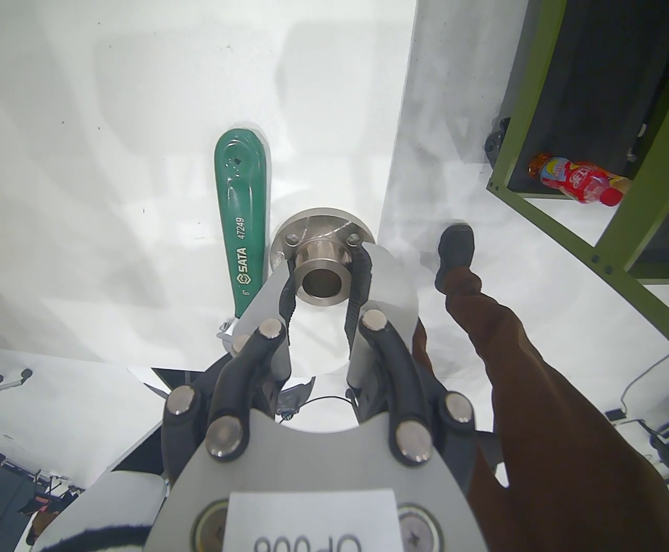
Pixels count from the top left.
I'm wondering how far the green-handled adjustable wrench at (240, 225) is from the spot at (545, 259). 43.7 in
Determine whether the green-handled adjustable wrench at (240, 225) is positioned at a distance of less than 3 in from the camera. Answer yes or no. no
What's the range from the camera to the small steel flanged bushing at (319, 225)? 4.7 in
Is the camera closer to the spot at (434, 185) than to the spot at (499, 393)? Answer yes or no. no
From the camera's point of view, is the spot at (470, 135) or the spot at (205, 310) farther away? the spot at (470, 135)
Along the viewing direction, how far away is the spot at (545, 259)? 33.7 in
